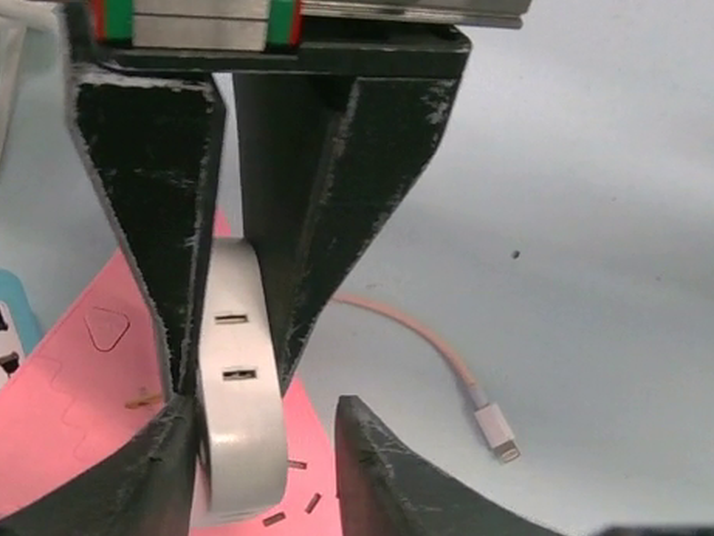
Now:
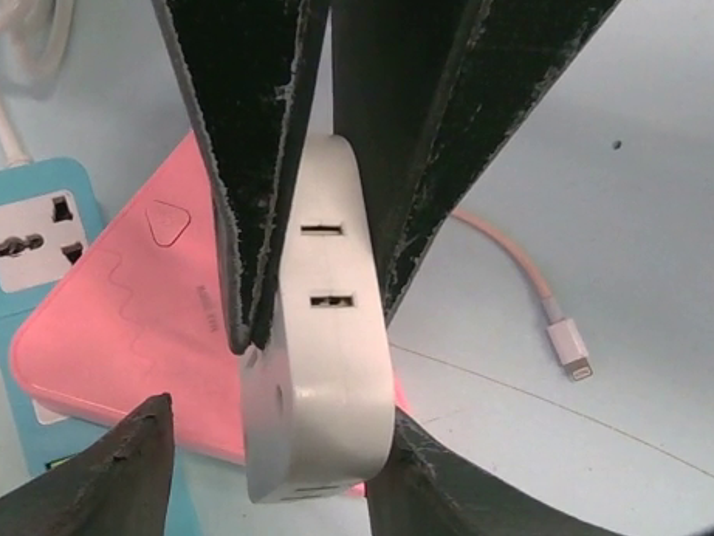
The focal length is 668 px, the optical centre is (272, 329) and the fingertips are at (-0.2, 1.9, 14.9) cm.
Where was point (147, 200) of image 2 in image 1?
[86, 308]
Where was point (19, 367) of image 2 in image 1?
out of view
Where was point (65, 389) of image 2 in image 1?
[4, 499]
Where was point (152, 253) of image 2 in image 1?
[92, 358]
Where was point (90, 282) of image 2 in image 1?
[30, 390]
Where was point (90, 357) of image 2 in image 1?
[31, 464]
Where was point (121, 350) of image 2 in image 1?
[63, 456]
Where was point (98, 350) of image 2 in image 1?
[39, 458]
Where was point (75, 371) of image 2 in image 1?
[14, 480]
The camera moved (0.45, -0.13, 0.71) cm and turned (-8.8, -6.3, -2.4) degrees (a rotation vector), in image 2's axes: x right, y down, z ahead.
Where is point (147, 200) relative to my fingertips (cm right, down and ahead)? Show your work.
Same point in image 1: (86, 308)
Lens distortion: small
Without the rotation = (86, 308) rotated by (8.8, 6.3, 2.4) degrees = (164, 199)
Shift in x = 164 − 147 = 17 px
Pixels from centre = 164 − 272 = -108 px
Depth = (focal length × move right − pixels from centre × move ahead) / shift = (668 × 0.45 − (-108) × 0.71) / 17 = (300.6 − (-76.68)) / 17 = 377.28 / 17 = 22.2 cm
Right of the camera = (x − centre x) × depth / focal length = (147 − 272) × 22.2 / 668 = -4.2 cm
Down from the camera = (y − centre y) × depth / focal length = (200 − 329) × 22.2 / 668 = -4.3 cm
From the fingertips = (right, down, depth) − fingertips = (-4.2, -4.3, 22.2) − (-0.2, 1.9, 14.9) = (-4.0, -6.2, 7.3) cm
Between the fingers? no
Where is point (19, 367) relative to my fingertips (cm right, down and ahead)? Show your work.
Same point in image 1: out of view, so can't triangulate
Estimated depth ≈ 20.2 cm
Right of the camera = (x − centre x) × depth / focal length = (19 − 272) × 20.2 / 668 = -7.7 cm
Down from the camera = (y − centre y) × depth / focal length = (367 − 329) × 20.2 / 668 = 1.1 cm
From the fingertips = (right, down, depth) − fingertips = (-7.7, 1.1, 20.2) − (-0.2, 1.9, 14.9) = (-7.5, -0.8, 5.3) cm
Between the fingers? no
